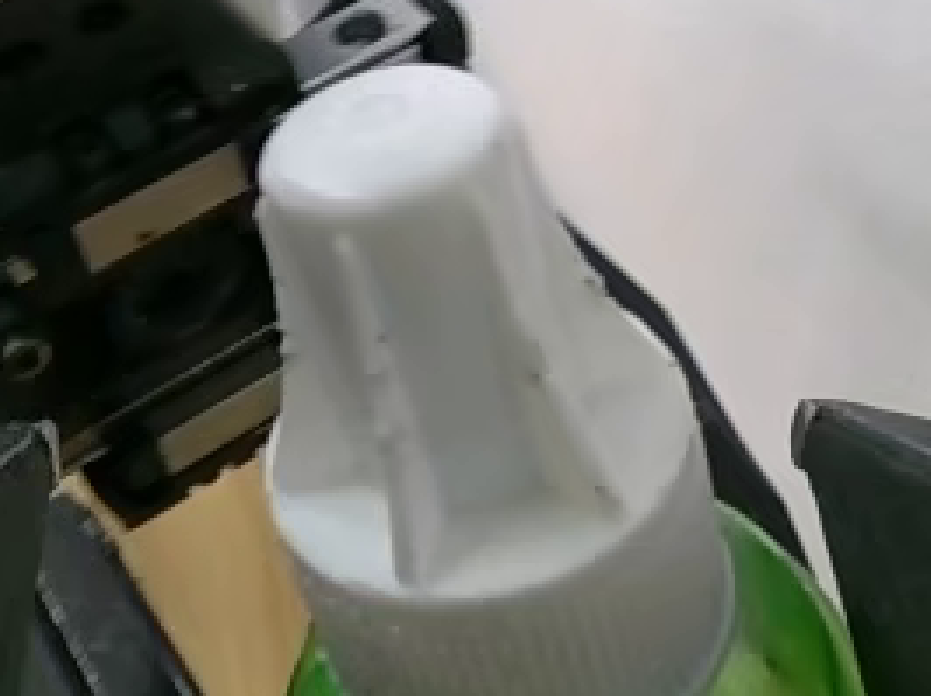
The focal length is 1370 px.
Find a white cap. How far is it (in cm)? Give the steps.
Position in the image: (491, 484)
Endpoints: (272, 500), (671, 357)
Size in pixels = √((671 - 272)² + (500 - 357)²) = 424 px
Real size ≈ 2.7 cm
Distance = focal length · real size / size in pixels = 1370 · 2.7 / 424 = 8.7 cm
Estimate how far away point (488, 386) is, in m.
0.081
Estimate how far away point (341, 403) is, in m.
0.085
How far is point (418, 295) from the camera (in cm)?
8.0
